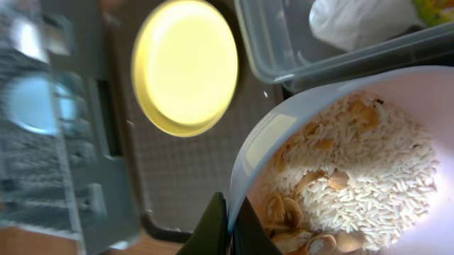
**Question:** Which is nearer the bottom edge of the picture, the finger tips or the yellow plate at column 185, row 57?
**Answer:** the finger tips

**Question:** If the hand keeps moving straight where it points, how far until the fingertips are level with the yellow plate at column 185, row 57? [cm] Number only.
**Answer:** 26.6

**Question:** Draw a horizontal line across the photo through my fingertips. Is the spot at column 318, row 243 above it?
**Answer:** no

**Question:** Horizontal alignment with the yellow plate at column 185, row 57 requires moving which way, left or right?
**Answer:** left

